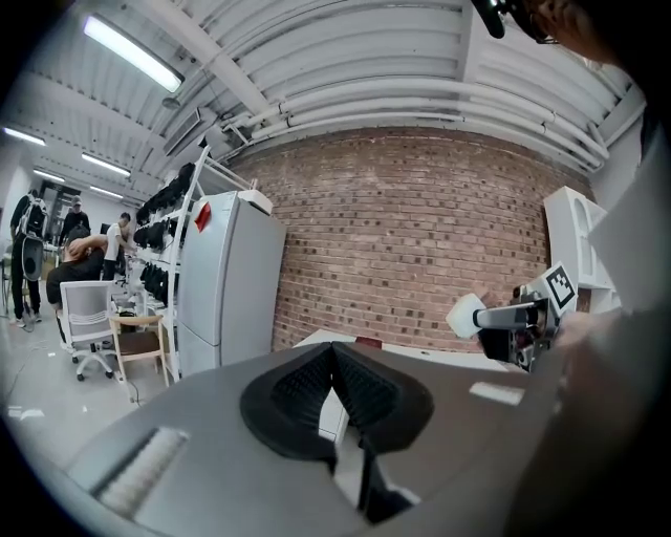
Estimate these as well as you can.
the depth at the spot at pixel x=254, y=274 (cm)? 96.0 centimeters.
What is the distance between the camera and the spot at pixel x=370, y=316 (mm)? 1051 millimeters.
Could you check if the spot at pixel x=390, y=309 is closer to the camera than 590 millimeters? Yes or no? No.
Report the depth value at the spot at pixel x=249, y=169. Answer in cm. 163.9 centimeters.
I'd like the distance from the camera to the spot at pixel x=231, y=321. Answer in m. 0.805 meters.
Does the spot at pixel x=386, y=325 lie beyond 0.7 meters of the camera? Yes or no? Yes.
